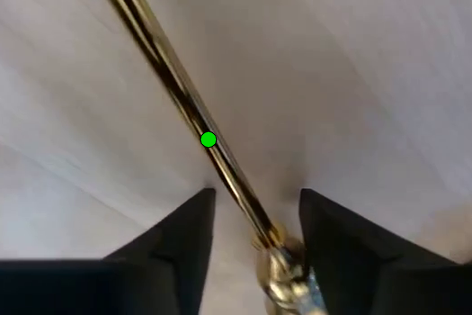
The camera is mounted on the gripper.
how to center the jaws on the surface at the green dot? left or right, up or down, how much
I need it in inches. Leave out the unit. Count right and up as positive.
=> -0.7, 1.1
